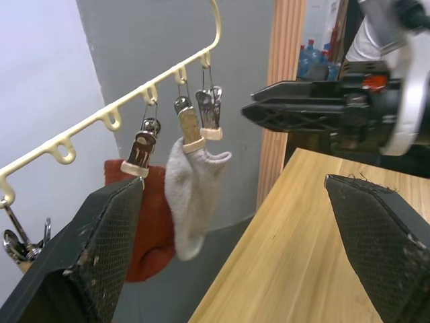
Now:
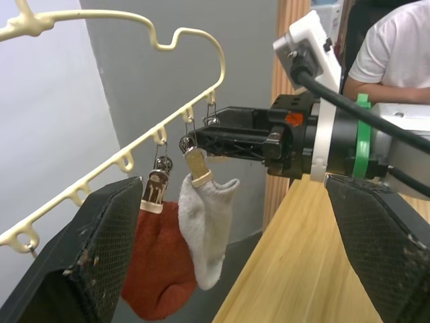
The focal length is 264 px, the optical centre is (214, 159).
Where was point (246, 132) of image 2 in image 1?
moved
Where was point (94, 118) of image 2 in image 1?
[86, 98]
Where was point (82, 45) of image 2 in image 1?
[72, 19]
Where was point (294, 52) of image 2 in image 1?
moved
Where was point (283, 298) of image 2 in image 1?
[276, 273]
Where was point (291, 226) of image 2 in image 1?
[285, 205]
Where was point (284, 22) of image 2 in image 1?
out of view
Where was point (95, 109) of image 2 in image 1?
[87, 88]
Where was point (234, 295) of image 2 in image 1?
[227, 270]
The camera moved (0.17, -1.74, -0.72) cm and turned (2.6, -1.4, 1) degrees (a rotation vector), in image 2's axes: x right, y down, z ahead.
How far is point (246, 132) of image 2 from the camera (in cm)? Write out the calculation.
In image 1: it moved, so can't triangulate
Depth: about 18.7 cm
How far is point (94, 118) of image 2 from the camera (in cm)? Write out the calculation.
In image 1: (86, 98)
Lens distortion: small
Corrected for the turn = (86, 98) rotated by (-2.6, 1.4, -1) degrees = (94, 113)
Parallax in y = 113 - 118 = -5 px, too small to triangulate
Depth: about 90.4 cm
